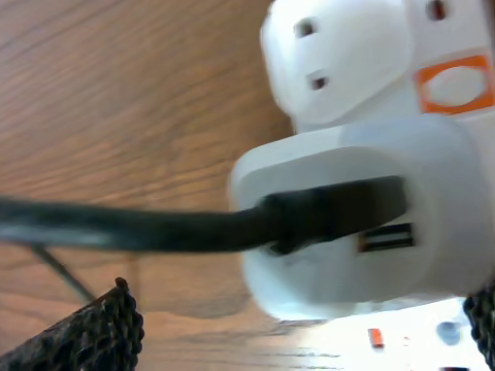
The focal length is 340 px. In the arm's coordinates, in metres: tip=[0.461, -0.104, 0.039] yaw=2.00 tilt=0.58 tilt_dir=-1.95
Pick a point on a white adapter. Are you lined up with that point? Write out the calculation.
White adapter: at (326, 276)
Going straight down, the gripper lands at: (291, 306)
Offset right in the image ≈ 0.013 m
Offset up in the image ≈ 0.013 m
Image right, in the arm's axes = (cos(yaw), sin(yaw)) = (cos(2.00), sin(2.00)) = (-0.416, 0.909)
Image up, in the arm's axes = (-sin(yaw), cos(yaw)) = (-0.909, -0.416)
Move = offset right * image right + offset up * image up = 0.013 * (-0.416, 0.909) + 0.013 * (-0.909, -0.416) = (-0.017, 0.006) m
New position = tip + move = (0.461, -0.104) + (-0.017, 0.006) = (0.444, -0.098) m
Length of the move = sqrt((-0.017)^2 + 0.006^2) = 0.018 m
Lined up (within 0.02 m)? 0.018 < 0.02, so yes
